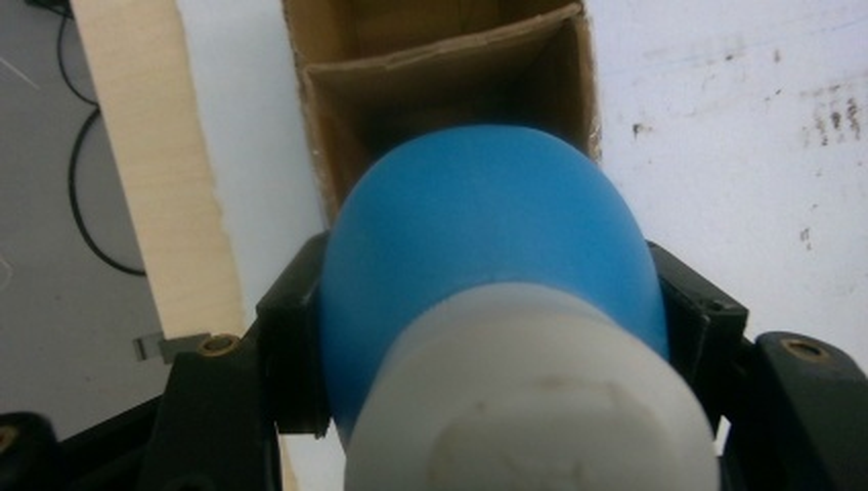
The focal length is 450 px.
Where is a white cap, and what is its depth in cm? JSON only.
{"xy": [525, 399], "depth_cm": 4.8}
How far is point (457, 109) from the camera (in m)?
0.30
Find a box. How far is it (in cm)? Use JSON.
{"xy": [416, 66], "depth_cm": 16.0}
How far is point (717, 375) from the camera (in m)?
0.08
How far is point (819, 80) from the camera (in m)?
0.30
